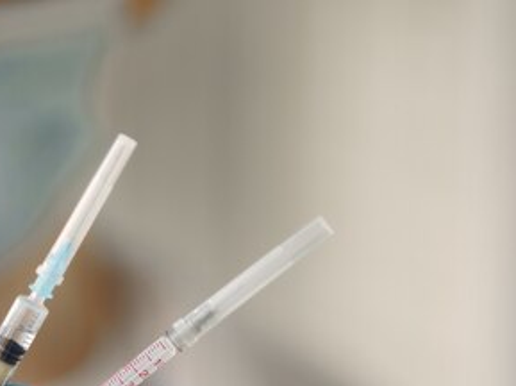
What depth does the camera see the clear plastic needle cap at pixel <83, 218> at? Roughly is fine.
19 inches.
